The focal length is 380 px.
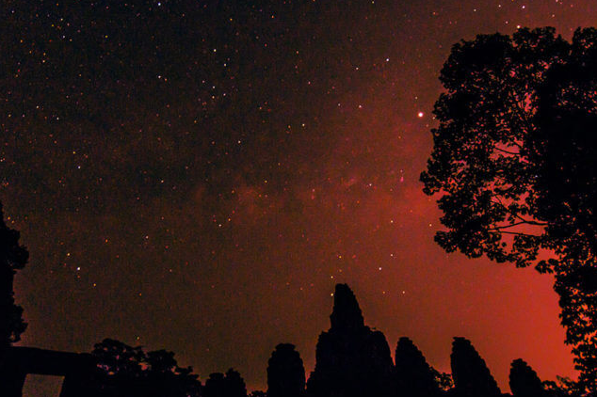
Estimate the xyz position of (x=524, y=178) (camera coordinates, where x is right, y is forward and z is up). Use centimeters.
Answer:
(712, 1256, 67)

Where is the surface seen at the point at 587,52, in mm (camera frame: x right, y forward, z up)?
(8816, 12190, 4521)

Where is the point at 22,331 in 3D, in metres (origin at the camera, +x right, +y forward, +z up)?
(-14.41, 19.30, -6.90)

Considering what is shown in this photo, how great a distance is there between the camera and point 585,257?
1262 centimetres

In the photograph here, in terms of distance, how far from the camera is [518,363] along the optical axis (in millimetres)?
25097

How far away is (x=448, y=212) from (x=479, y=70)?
4.88 m

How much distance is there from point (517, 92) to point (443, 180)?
11.8 feet

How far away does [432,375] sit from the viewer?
33.2 meters

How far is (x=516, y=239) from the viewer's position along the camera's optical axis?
12.9 metres

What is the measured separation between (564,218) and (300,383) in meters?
21.6

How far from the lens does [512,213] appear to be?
12.8 meters

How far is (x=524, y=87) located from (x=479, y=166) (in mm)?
2837

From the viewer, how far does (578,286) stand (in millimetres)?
12487

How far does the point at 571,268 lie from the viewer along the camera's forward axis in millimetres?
12769

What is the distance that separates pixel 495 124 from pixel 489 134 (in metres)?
0.35

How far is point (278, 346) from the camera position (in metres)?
30.0

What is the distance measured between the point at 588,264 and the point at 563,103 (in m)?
5.01

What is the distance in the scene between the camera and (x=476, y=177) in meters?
13.2
